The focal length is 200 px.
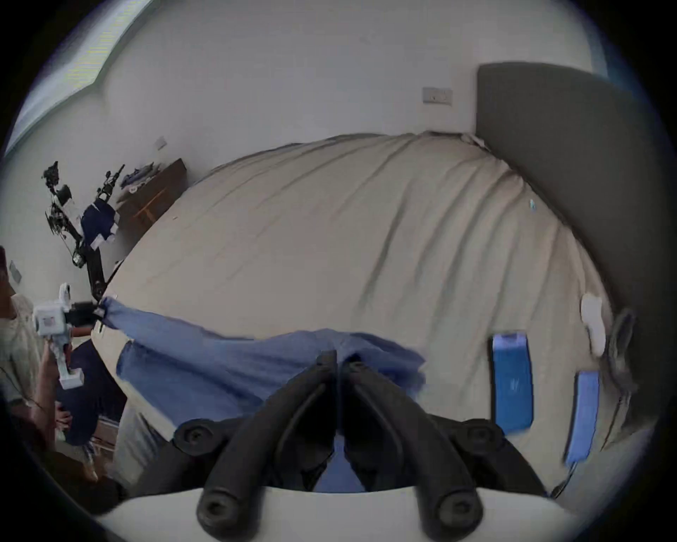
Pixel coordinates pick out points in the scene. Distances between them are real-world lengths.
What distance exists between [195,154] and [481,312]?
2026mm

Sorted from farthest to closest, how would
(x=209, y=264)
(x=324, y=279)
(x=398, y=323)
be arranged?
(x=209, y=264) > (x=324, y=279) > (x=398, y=323)

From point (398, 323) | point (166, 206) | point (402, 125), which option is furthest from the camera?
point (166, 206)

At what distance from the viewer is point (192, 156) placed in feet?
4.057

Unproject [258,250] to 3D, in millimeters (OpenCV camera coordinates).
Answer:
(-195, -52, 464)

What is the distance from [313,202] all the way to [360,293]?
1.141 ft

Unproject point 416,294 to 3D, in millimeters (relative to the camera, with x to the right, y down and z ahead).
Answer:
(128, 37, 312)

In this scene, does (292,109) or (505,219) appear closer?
(505,219)

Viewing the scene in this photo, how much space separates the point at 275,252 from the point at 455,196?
49.4 centimetres

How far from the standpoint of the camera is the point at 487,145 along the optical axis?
733mm

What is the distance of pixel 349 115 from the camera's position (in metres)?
0.976

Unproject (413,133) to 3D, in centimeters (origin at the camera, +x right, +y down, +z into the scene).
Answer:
(45.6, -83.5, 97.9)

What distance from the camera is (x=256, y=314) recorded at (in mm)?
343

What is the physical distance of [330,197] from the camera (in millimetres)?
564

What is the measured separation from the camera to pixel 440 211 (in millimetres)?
436

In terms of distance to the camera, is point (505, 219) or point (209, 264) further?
point (209, 264)

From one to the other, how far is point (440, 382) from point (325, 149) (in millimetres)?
1092

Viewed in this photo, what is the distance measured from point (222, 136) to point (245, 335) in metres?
1.552

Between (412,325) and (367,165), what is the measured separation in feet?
2.059

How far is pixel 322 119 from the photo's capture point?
101.7 centimetres

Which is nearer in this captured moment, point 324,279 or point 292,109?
point 324,279

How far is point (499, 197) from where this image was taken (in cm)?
43.8

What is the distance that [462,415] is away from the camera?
181 mm
